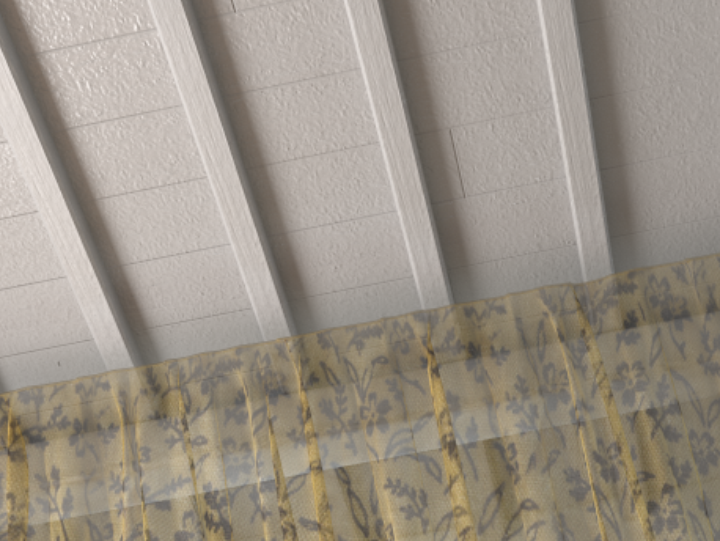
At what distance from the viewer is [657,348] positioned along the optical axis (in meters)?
10.3

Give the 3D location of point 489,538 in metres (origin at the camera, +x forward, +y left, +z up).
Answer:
(11.08, -1.04, -2.15)

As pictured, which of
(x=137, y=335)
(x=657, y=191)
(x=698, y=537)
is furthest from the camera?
(x=698, y=537)

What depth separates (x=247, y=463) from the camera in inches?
467

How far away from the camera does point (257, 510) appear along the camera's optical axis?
39.2 ft

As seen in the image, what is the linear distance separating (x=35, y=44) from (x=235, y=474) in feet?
29.1

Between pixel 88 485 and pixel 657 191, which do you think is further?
pixel 88 485

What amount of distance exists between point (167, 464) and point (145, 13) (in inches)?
360

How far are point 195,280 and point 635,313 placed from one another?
7.46 meters

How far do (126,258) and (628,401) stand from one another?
24.1 feet

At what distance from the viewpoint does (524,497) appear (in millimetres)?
10589

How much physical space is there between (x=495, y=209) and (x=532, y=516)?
7.26 meters

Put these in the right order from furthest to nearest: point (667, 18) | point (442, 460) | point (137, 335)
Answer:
point (442, 460) > point (137, 335) > point (667, 18)

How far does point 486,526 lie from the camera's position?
11.1 meters

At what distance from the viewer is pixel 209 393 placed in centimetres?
1208

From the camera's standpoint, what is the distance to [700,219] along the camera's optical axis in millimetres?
3572

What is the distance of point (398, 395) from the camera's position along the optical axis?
11115 millimetres

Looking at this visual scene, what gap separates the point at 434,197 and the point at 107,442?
30.3ft

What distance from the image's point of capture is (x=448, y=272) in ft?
12.0

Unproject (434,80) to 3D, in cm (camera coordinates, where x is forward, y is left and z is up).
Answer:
(334, -18, 45)

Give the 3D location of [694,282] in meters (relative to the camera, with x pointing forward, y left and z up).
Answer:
(10.32, -2.50, -0.09)

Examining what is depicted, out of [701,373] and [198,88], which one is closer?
[198,88]

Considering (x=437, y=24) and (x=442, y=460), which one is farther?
(x=442, y=460)
